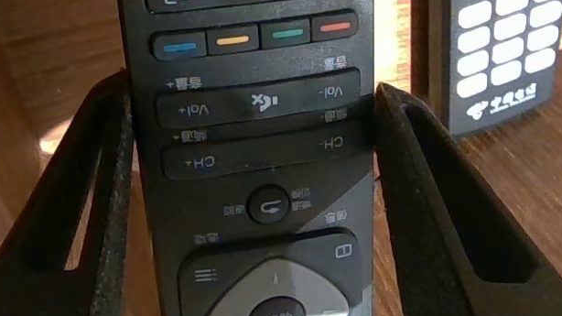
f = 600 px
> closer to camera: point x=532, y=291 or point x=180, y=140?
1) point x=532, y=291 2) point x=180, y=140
1) point x=532, y=291
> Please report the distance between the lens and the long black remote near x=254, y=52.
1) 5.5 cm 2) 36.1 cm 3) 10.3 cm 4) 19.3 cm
3) 10.3 cm
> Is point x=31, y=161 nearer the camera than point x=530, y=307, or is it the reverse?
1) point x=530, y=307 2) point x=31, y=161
1) point x=530, y=307
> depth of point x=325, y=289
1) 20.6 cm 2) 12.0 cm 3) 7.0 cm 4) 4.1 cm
2) 12.0 cm
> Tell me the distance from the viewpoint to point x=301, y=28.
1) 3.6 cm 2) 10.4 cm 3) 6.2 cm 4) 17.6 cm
2) 10.4 cm
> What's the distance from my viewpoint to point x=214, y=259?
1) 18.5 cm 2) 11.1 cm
2) 11.1 cm
